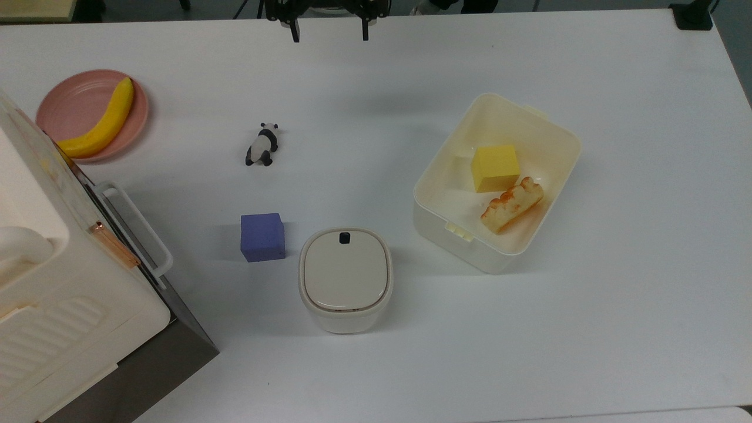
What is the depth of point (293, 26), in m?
0.675
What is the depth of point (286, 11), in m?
0.655
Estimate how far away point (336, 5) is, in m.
0.642
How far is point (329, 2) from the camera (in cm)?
63.8
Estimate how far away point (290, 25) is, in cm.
67.5
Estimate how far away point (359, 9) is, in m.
0.645
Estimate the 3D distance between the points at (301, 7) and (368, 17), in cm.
8.4
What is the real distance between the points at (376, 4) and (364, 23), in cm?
3.7
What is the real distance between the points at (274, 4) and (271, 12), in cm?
1.5
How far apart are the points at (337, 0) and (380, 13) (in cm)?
6.0
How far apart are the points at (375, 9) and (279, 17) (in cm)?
12.4
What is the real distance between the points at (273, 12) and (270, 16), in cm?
0.9
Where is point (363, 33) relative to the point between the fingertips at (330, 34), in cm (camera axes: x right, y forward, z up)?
4.6, -1.7, -0.4
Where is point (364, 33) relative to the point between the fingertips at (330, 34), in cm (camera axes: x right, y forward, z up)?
4.6, -1.7, -0.4
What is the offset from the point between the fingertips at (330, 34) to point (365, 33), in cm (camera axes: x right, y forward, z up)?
4.7, -1.7, -0.4
